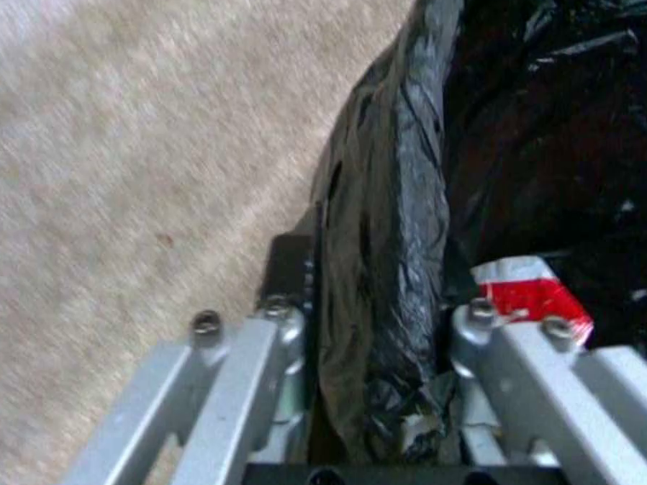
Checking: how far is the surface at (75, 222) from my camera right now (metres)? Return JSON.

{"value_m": 0.281}

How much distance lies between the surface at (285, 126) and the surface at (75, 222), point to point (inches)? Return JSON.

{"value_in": 7.9}

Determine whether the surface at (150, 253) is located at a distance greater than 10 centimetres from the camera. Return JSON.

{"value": true}

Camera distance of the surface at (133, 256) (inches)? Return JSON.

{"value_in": 11.6}

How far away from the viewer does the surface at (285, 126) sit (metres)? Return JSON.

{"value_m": 0.377}

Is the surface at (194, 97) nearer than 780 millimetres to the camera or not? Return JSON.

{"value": true}

